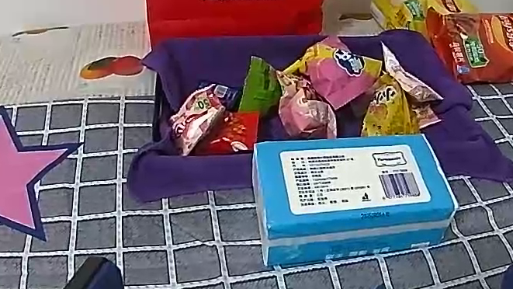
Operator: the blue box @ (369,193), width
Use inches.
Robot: 3.9 in
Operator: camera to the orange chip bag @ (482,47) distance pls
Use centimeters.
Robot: 59.8 cm
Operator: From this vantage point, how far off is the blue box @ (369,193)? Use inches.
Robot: 14.5 in
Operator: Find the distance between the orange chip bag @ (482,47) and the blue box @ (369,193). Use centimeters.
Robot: 33.2 cm
